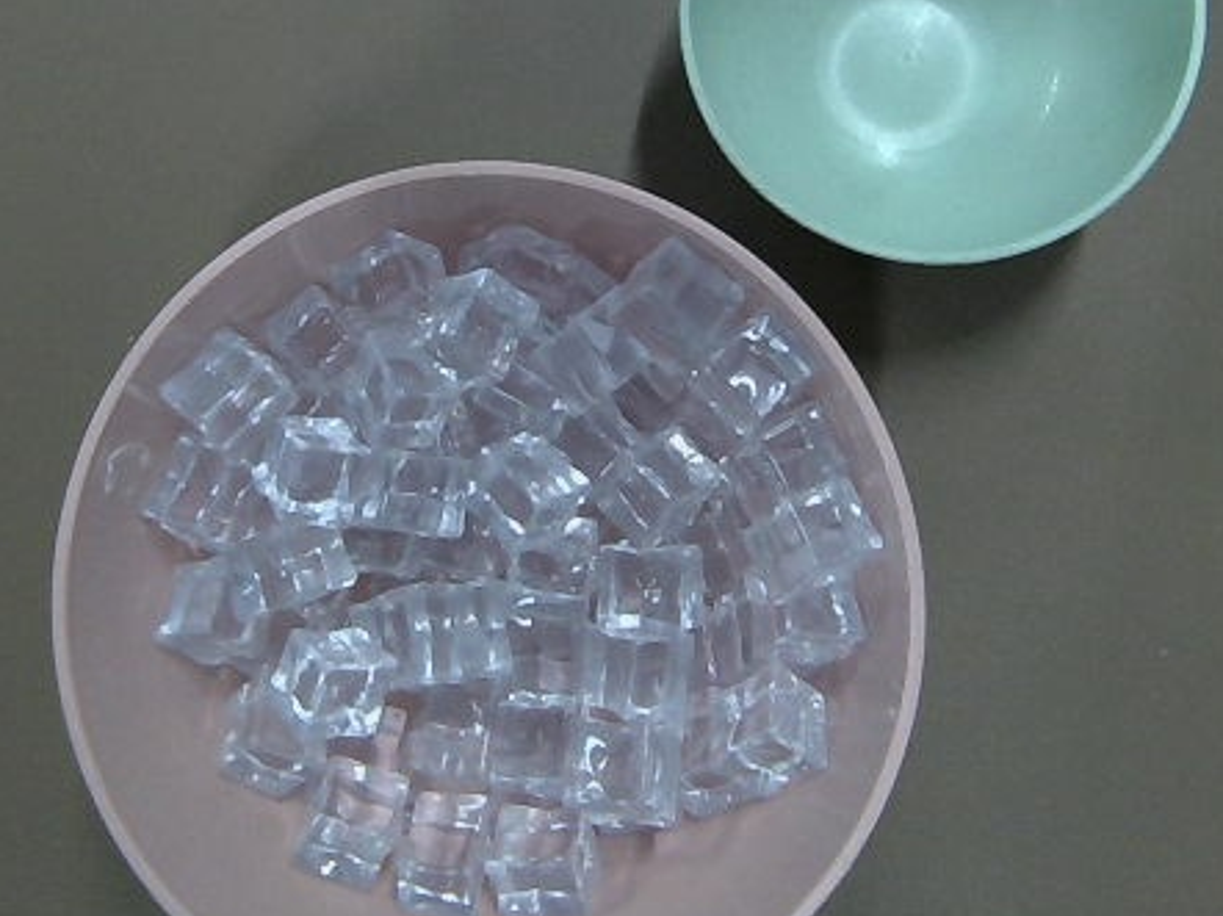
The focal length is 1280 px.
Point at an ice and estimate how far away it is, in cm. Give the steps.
Location: (546, 848)
Edge pixels: (488, 862), (599, 862)
Apparent size = 599 - 488 = 111 px
Real size ≈ 2.8 cm
Depth = focal length × real size / apparent size = 1280 × 2.8 / 111 = 32.3 cm
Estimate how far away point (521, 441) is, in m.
0.33
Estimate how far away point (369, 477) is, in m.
0.33
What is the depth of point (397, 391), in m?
0.33
